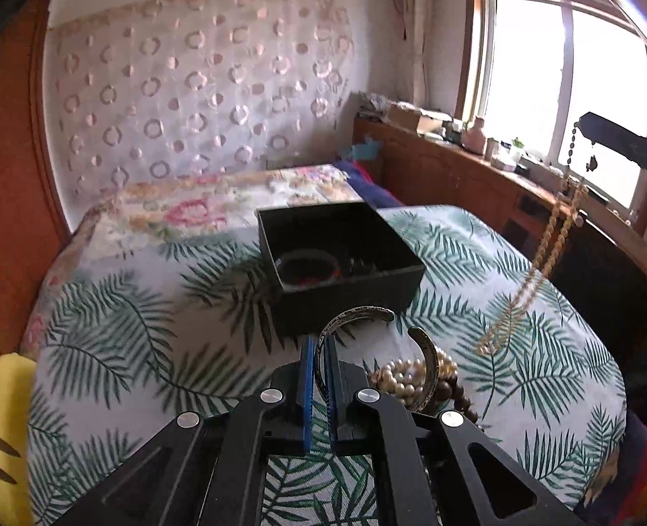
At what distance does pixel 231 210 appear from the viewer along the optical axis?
994 millimetres

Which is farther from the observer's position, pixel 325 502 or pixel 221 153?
pixel 221 153

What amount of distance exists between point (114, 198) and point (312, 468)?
1358 mm

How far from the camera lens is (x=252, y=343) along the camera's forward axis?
0.692 ft

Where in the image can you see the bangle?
(376, 351)

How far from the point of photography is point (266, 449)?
0.199ft

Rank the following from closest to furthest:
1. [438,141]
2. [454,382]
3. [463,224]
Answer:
[454,382]
[463,224]
[438,141]

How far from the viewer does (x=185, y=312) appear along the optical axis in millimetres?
227

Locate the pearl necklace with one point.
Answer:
[557, 244]

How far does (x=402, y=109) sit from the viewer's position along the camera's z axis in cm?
155.9

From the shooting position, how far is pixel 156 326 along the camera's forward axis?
20.9 centimetres

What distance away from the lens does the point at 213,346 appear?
0.665 feet

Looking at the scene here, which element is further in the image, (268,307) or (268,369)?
(268,307)

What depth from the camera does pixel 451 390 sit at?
0.159 meters

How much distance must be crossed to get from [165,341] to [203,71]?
1928 millimetres

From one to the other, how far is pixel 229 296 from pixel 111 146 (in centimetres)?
197.2

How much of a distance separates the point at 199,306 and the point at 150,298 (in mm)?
60

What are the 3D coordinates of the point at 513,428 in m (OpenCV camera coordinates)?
(0.162, 0.136, 0.151)

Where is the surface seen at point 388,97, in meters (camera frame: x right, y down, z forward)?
(0.563, -1.441, 1.959)
